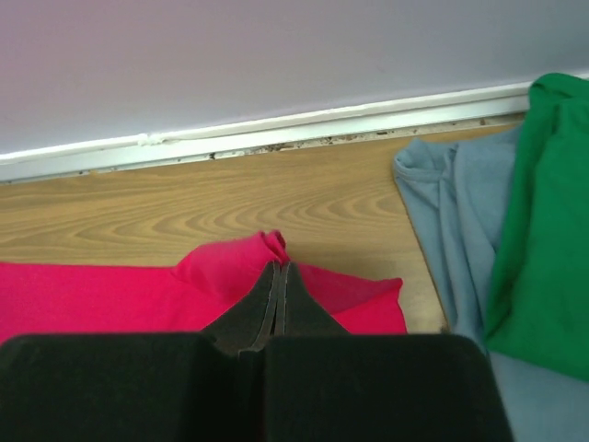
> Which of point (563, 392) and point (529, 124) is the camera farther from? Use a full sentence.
Between point (563, 392) and point (529, 124), the greater distance from the camera belongs to point (529, 124).
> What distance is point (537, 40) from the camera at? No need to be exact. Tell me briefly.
Point (537, 40) appears at a camera distance of 27 cm.
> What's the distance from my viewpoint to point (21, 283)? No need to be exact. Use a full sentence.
From the viewpoint of this photo, point (21, 283) is 37 cm away.
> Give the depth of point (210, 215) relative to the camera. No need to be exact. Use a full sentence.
In this image, the depth of point (210, 215) is roughly 34 cm.
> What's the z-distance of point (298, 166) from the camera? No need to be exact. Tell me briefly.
The camera's distance to point (298, 166) comes out to 34 cm.
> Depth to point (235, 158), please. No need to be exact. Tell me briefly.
Point (235, 158) appears at a camera distance of 35 cm.
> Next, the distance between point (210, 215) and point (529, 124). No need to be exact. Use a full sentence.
Measured point to point, point (210, 215) and point (529, 124) are 28 cm apart.
